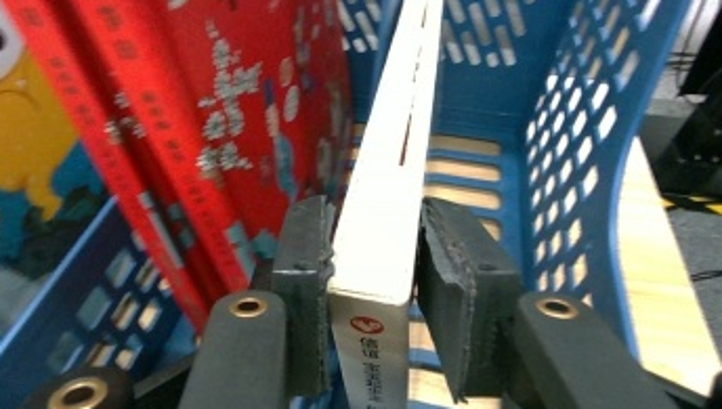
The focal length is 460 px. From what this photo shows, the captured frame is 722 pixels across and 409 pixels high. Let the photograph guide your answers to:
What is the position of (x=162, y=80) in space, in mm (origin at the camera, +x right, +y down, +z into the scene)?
(-39, -24, 86)

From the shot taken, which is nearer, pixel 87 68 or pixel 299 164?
pixel 87 68

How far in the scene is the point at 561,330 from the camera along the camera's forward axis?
6.3 cm

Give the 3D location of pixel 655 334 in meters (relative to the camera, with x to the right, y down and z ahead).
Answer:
(0.141, 0.063, 0.226)

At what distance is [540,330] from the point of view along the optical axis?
63mm

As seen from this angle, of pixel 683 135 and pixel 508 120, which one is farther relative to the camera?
pixel 683 135

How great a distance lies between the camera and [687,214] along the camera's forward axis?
1.091 metres

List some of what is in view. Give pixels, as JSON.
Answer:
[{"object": "thin white-spined book", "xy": [393, 164]}]

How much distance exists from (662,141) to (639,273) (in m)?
1.183

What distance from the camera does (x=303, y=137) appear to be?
180mm

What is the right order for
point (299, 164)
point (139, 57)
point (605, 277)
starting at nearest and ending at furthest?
point (139, 57), point (605, 277), point (299, 164)

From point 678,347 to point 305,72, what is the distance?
0.214 m

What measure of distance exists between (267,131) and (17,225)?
107mm

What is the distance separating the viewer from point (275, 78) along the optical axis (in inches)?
5.78

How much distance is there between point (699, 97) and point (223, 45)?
5.096 ft

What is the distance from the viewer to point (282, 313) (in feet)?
0.220

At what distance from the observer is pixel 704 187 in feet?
3.690

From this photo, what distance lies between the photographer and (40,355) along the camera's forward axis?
12.9cm
